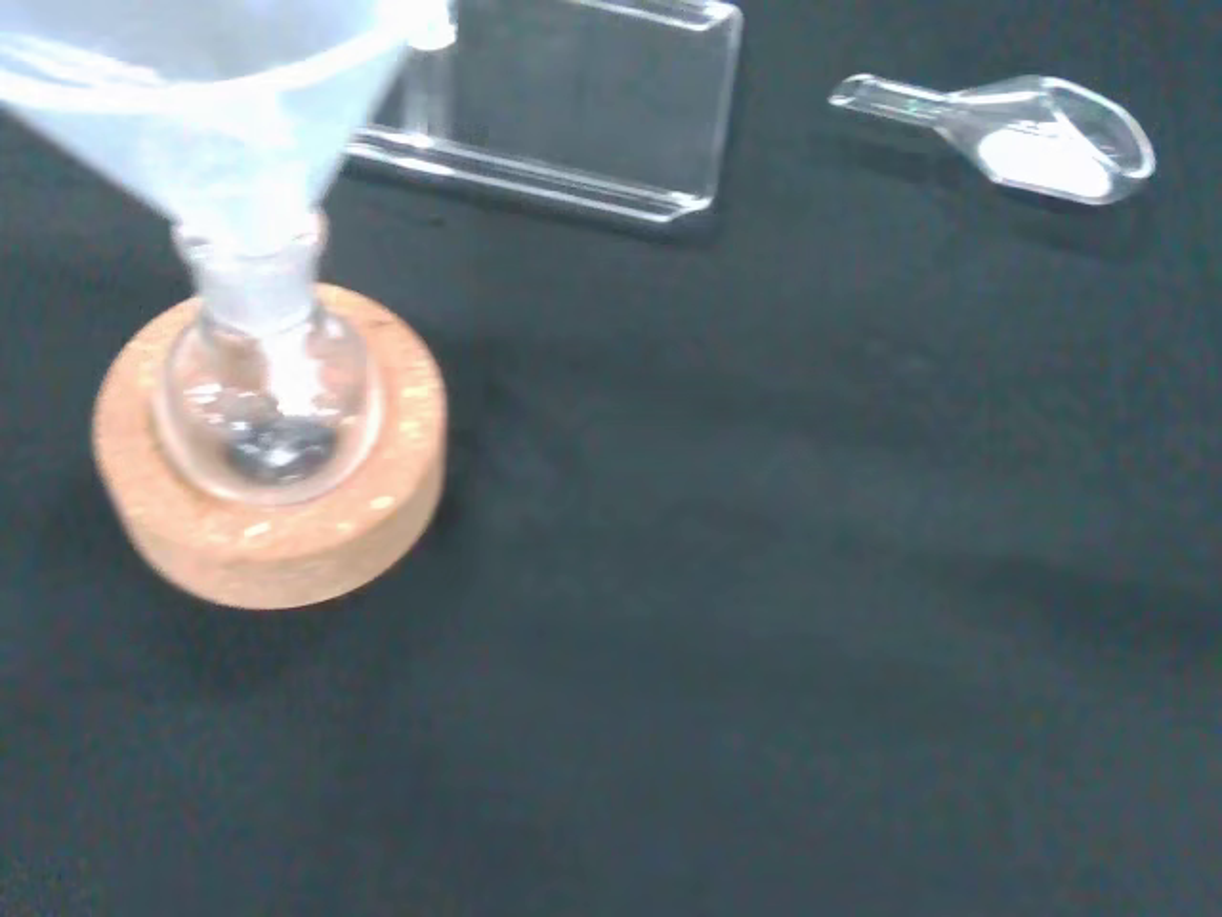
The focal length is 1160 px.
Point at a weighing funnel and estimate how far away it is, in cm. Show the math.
Location: (1011, 136)
Opposite edges: (838, 84), (1155, 163)
Apparent size = √((1155 − 838)² + (163 − 84)²) = 327 px
Real size ≈ 11.1 cm
Depth = focal length × real size ÷ apparent size = 1160 × 11.1 ÷ 327 = 39.4 cm
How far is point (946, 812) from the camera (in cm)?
28.3
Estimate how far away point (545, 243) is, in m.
0.36
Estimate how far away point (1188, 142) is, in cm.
41.8
